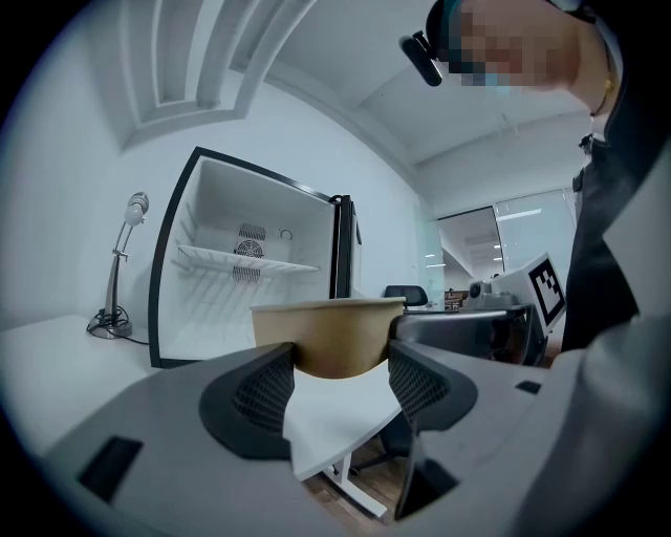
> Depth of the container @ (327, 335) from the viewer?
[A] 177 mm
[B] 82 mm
B
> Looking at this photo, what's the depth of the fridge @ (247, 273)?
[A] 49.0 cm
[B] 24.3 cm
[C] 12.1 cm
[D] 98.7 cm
A
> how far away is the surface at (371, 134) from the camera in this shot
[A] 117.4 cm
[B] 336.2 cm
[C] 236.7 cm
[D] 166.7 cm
D
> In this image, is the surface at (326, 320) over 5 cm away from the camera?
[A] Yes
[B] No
A
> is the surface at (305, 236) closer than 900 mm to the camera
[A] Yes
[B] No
A
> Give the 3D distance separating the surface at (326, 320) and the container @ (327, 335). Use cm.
0.8 cm
